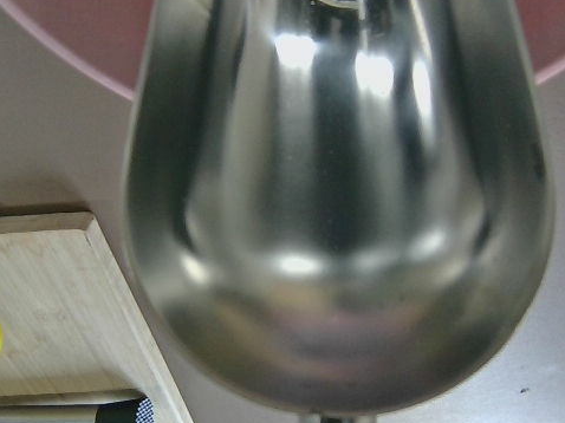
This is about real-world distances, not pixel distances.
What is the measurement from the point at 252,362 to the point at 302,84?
67 millimetres

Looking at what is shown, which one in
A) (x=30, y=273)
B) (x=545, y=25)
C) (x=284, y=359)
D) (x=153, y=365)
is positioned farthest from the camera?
(x=153, y=365)

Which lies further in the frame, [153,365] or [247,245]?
[153,365]

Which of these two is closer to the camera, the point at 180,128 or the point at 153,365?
the point at 180,128

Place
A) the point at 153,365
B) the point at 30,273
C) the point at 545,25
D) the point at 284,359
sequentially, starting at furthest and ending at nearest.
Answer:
the point at 153,365
the point at 30,273
the point at 545,25
the point at 284,359

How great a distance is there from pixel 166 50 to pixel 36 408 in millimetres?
376

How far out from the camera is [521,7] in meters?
0.163

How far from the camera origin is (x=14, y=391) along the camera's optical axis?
417mm

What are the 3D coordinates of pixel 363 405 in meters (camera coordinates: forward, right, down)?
(0.121, 0.018, 0.044)

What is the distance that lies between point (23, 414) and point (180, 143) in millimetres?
373

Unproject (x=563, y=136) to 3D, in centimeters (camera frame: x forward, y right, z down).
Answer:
(26.8, 13.7, -3.7)

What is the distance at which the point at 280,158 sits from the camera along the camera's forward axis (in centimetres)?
12.9

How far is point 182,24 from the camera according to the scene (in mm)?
134

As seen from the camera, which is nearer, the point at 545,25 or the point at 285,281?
the point at 285,281

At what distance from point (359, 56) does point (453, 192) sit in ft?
0.134

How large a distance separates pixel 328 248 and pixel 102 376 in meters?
0.326

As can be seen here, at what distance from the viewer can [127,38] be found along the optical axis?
0.158m

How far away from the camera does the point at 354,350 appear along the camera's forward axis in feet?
0.406

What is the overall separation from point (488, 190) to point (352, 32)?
5.2cm

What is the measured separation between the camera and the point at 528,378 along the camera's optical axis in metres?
0.403

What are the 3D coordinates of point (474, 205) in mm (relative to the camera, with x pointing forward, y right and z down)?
(130, 45, -2)

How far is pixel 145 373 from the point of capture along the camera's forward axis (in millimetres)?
394

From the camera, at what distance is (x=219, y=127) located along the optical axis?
0.132 m
